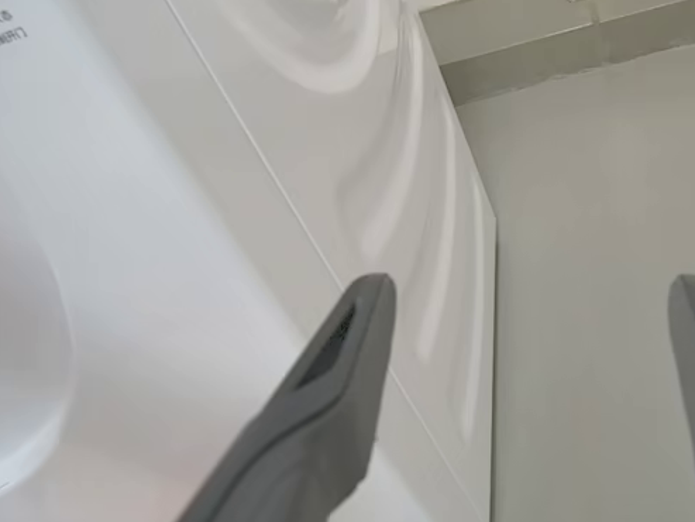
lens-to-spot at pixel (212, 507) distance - 8 cm.
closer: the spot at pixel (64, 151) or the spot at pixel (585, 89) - The spot at pixel (64, 151).
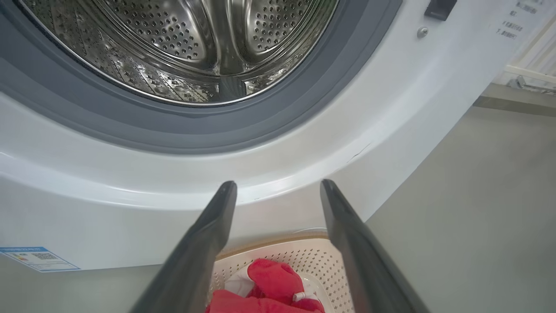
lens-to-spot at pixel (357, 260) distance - 7 cm.
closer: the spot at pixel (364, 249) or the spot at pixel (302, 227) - The spot at pixel (364, 249).
